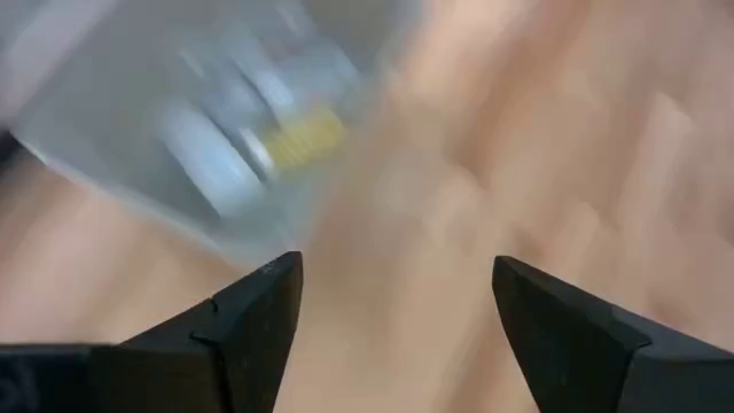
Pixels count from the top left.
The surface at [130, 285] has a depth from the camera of 23 centimetres.
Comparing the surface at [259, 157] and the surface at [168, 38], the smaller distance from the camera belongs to the surface at [168, 38].
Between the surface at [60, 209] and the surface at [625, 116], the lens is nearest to the surface at [60, 209].
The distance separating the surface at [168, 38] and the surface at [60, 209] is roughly 13 centimetres.
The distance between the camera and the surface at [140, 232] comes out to 24 centimetres.
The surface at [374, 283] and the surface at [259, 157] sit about 12 centimetres from each other.
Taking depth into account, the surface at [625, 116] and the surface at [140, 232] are 41 centimetres apart.
